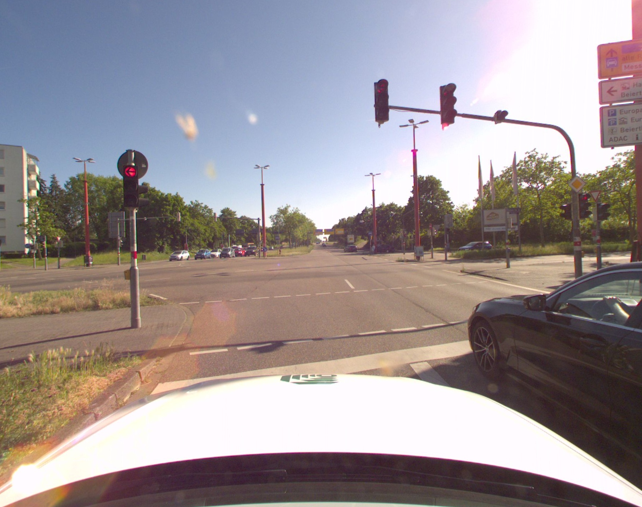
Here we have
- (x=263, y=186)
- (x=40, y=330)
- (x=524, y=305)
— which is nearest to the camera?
(x=524, y=305)

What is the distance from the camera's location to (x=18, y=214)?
5398cm

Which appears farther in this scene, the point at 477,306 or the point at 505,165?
the point at 505,165

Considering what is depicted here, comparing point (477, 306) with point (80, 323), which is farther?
point (80, 323)

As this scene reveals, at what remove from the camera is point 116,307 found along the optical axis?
29.9 ft

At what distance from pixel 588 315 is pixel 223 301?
866 centimetres

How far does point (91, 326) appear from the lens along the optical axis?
6867 millimetres

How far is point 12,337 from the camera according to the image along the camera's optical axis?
6.15 metres

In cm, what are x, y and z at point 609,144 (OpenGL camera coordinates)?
(810, 304, -1005)

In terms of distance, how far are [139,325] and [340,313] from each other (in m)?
4.20

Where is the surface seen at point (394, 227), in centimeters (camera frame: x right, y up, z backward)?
(1567, 572, -7576)

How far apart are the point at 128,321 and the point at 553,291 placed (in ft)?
25.0

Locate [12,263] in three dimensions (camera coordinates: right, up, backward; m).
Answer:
(-42.14, -1.35, -44.99)

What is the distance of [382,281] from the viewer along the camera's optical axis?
14824 mm

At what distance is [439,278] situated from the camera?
1537cm

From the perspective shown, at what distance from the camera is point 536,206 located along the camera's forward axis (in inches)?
1523

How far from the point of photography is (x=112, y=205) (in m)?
73.8

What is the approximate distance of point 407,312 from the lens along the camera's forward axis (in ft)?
26.2

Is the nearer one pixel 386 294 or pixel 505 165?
pixel 386 294

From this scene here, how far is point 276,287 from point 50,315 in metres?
6.84

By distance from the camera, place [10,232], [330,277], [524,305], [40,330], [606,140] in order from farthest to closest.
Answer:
[10,232], [330,277], [606,140], [40,330], [524,305]

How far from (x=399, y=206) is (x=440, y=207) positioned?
10591 mm

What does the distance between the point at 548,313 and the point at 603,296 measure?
43cm
